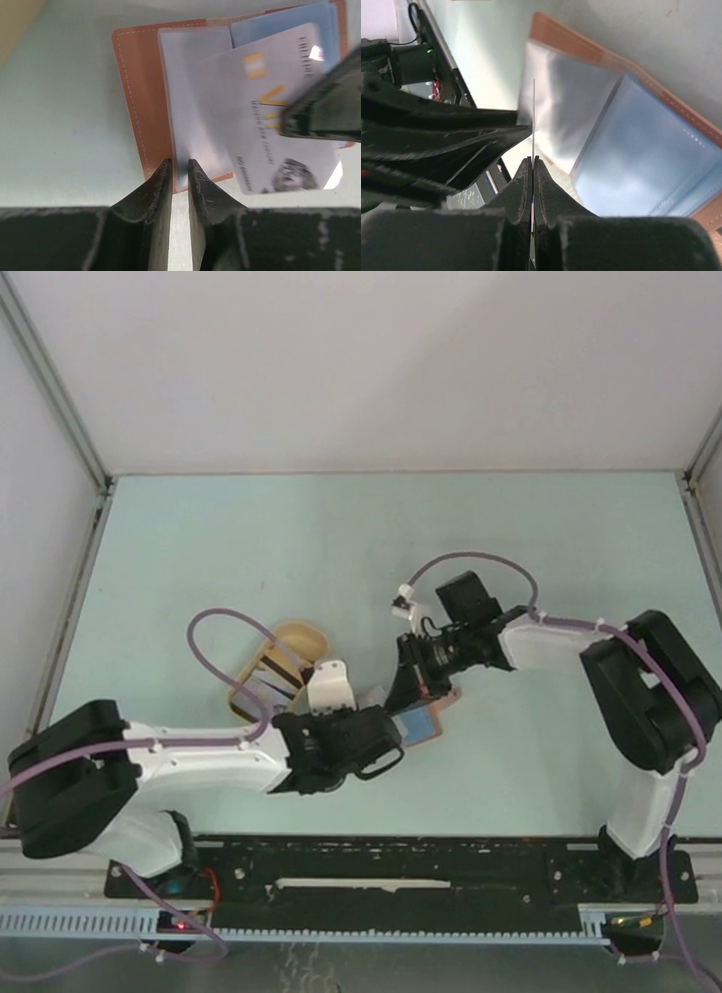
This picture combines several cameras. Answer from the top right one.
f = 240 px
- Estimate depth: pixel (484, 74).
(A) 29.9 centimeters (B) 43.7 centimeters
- A
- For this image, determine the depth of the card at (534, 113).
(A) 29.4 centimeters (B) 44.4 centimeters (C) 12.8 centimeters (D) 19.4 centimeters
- D
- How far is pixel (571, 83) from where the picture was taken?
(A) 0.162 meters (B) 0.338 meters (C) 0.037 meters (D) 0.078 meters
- A
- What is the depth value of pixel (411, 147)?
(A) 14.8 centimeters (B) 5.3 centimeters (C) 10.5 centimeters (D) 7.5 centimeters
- A
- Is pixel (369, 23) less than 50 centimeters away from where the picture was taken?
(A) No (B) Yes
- A
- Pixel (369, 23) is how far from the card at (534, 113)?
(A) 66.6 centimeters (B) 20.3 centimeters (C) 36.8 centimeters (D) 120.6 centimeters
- A
